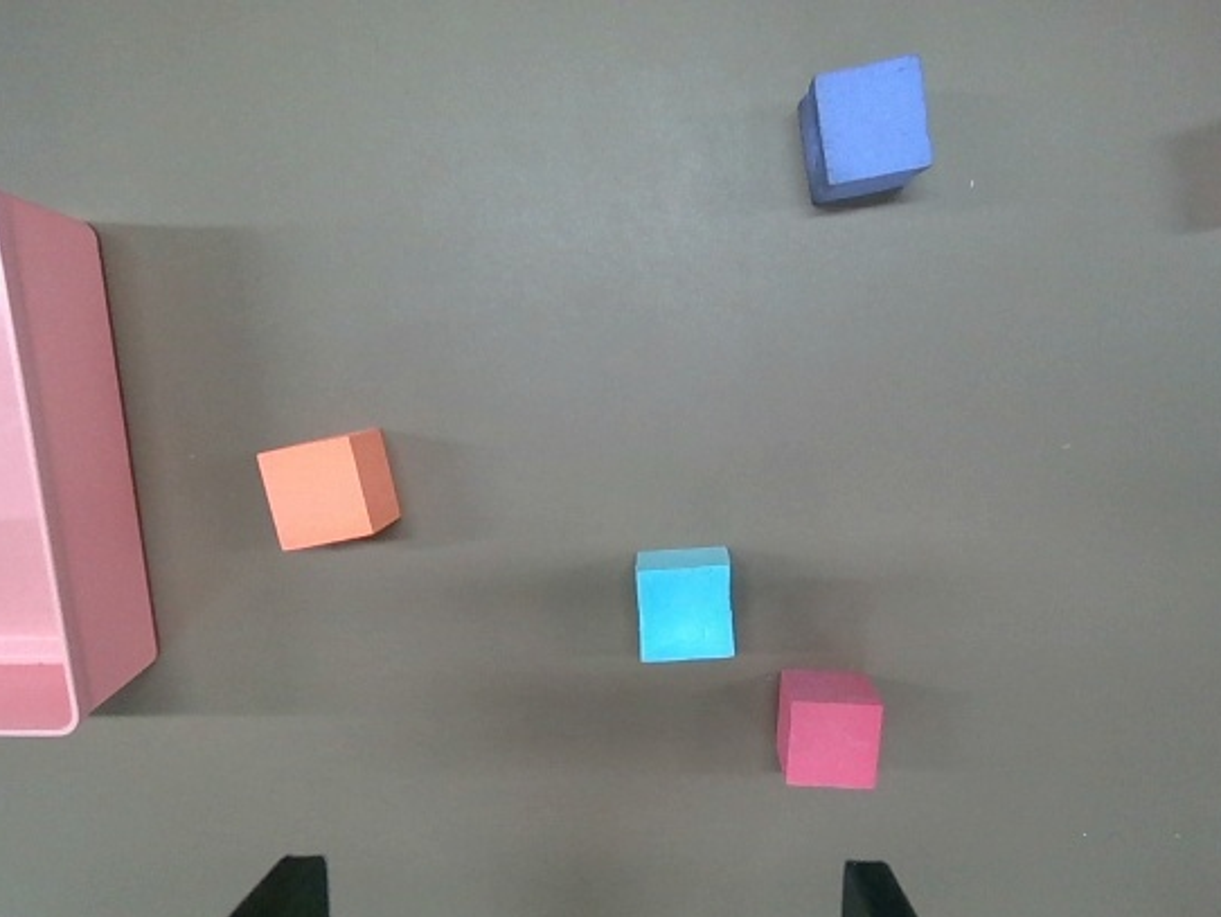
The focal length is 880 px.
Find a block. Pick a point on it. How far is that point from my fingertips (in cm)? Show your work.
Where the fingertips would meet: pixel (589, 880), depth ≈ 16.4 cm
Block: pixel (330, 485), depth ≈ 52.9 cm
Ahead = object depth - fingertip depth = 52.9 - 16.4 = 36.5 cm
Right of the fingertips ≈ -18.1 cm
Down from the fingertips ≈ -10.2 cm
Distance = sqrt(ahead^2 + right^2 + down^2) = sqrt(36.5^2 + (-18.1)^2 + (-10.2)^2) = 42.0 cm
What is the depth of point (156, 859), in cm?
66.0
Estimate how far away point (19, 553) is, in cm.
60.7
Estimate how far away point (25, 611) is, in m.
0.616
